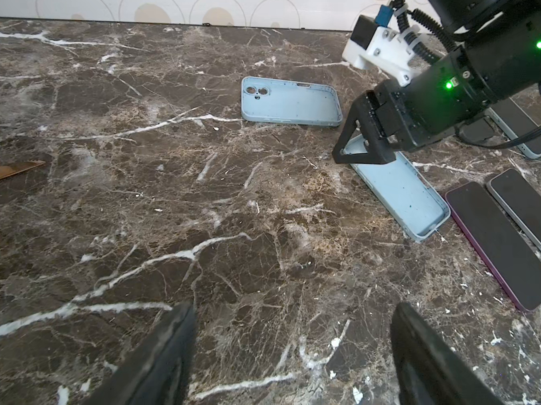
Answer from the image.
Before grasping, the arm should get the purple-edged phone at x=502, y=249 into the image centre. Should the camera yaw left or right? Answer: Right
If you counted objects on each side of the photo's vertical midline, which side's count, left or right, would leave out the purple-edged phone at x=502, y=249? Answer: Left
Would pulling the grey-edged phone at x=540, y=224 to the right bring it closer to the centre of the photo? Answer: No
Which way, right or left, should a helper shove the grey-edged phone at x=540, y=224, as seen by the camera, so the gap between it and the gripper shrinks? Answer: Left
